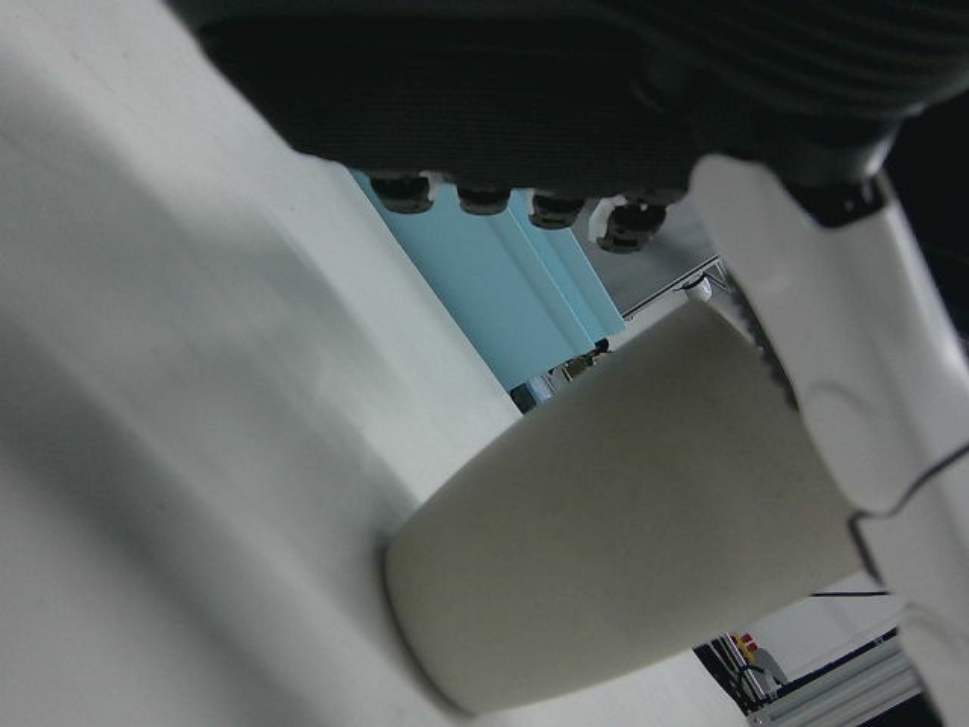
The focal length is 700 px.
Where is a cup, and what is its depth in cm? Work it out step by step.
Pixel: (621, 530)
Edges: (544, 403), (667, 654)
Apparent size = √((667 − 544)² + (654 − 403)²) = 280 px
Actual size ≈ 6.4 cm
Depth = focal length × actual size / apparent size = 700 × 6.4 / 280 = 16.0 cm
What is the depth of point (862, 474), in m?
0.077
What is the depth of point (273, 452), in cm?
16.9
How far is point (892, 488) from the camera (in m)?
0.075
